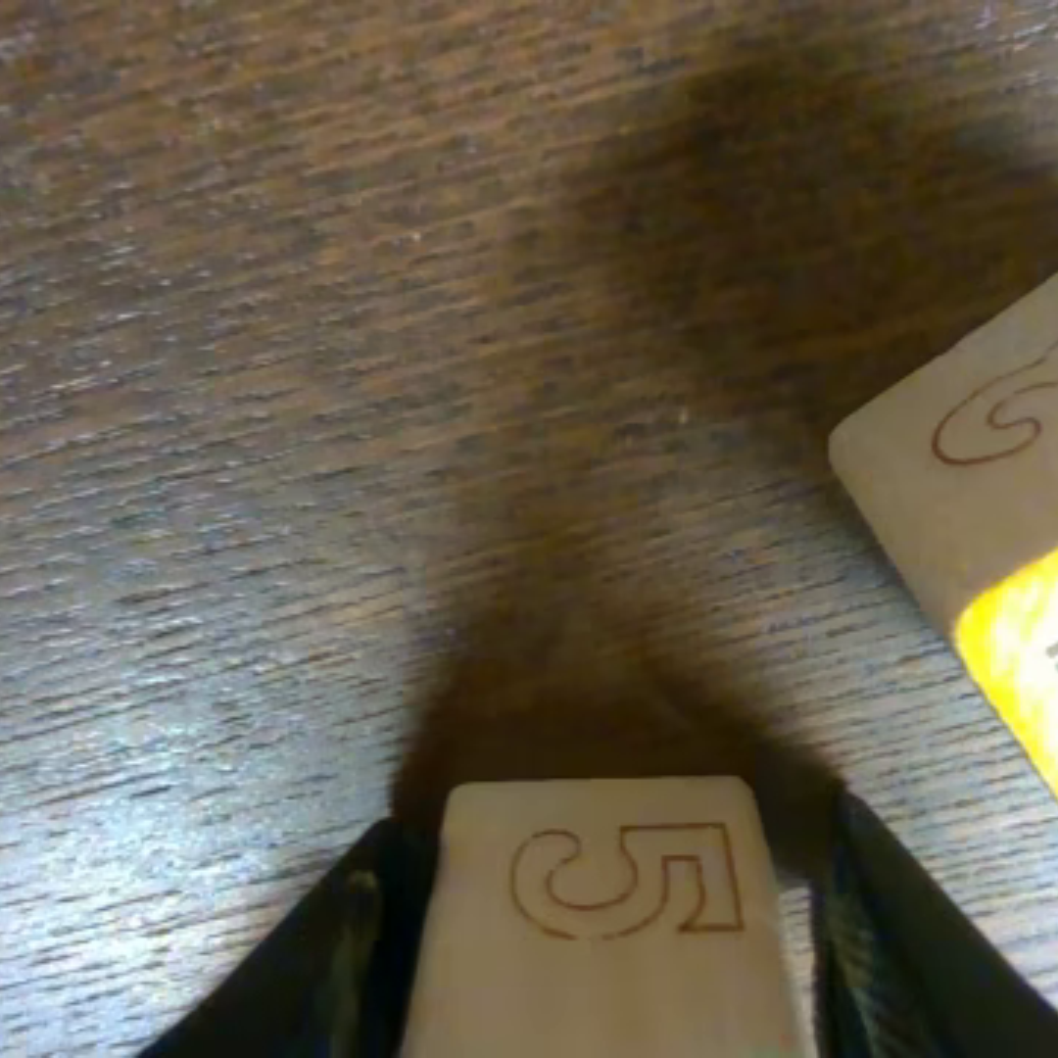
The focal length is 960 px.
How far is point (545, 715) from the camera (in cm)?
9.2
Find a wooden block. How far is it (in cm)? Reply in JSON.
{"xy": [601, 941], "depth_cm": 7.5}
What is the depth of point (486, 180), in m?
0.072
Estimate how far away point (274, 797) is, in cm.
9.7
